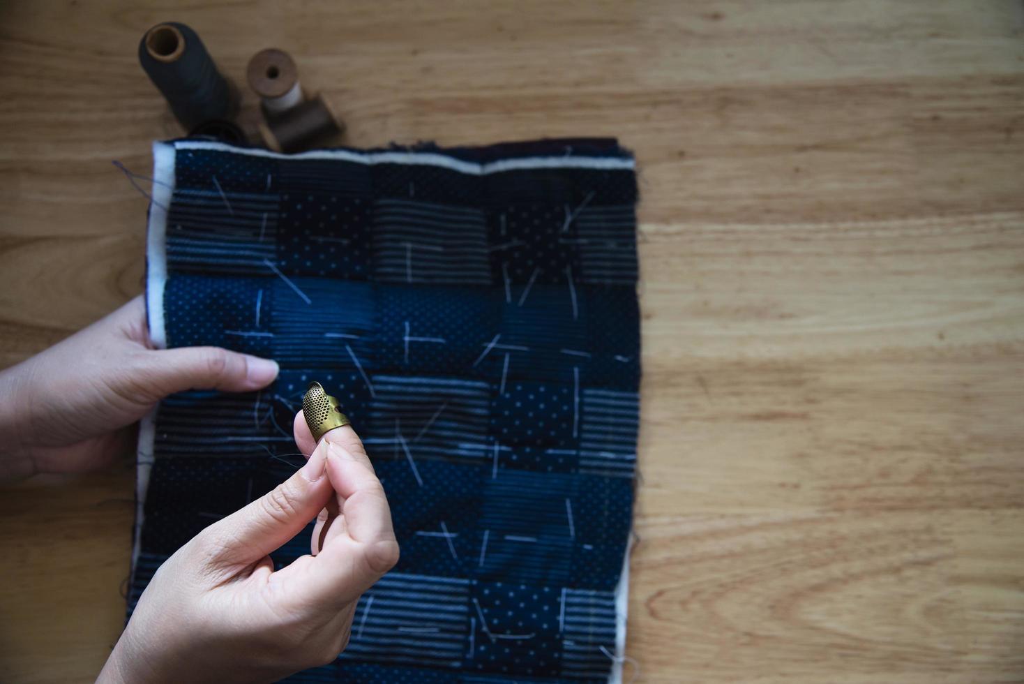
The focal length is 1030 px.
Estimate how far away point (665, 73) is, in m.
0.573
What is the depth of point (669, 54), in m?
0.574
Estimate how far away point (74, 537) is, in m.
0.538
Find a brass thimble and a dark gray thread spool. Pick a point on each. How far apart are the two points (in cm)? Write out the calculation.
Brass thimble: at (321, 411), depth ≈ 41.7 cm
Dark gray thread spool: at (186, 75), depth ≈ 51.8 cm
Offset in the image plane ≈ 18.3 cm
Depth offset = 51.8 - 41.7 = 10.1 cm
Total distance = √(offset in the image plane² + depth offset²) = √(18.3² + 10.1²) = 20.9 cm
